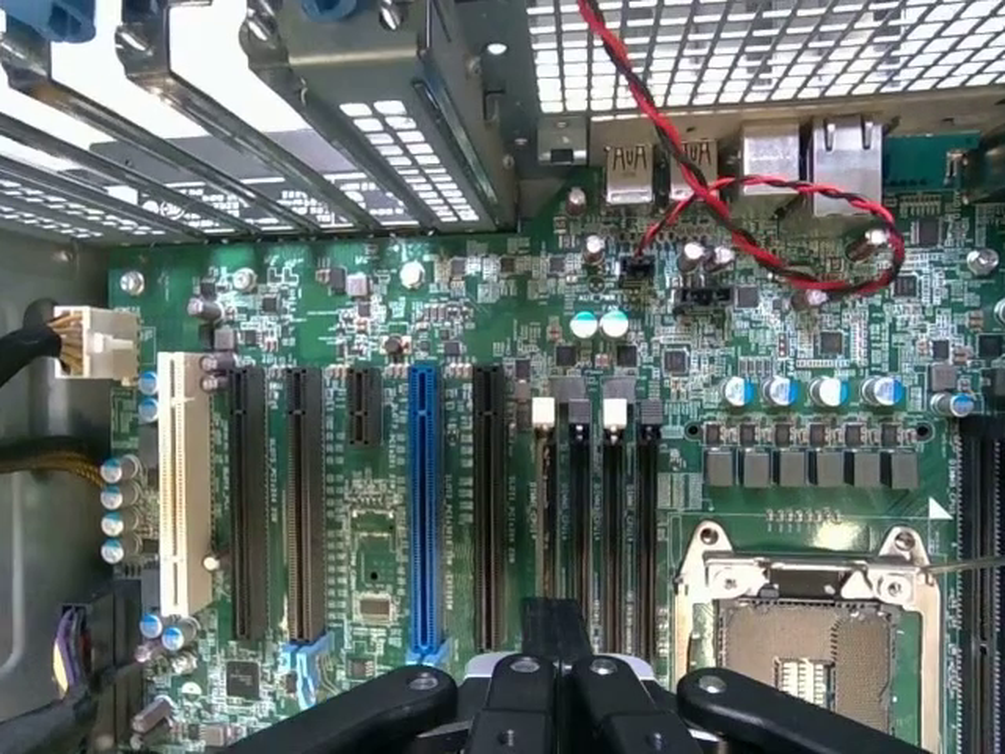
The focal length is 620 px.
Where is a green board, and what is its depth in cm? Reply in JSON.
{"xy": [497, 307], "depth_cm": 19.9}
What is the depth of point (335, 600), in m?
0.207
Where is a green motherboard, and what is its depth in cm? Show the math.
Location: (399, 494)
Opposite edges: (209, 446), (958, 445)
Size in pixels = sqrt((958 - 209)**2 + (446 - 445)**2) = 749 px
True size ~ 23.7 cm
Depth = focal length * true size / size in pixels = 620 * 23.7 / 749 = 19.6 cm
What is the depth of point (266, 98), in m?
0.107
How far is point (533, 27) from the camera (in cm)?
11.9
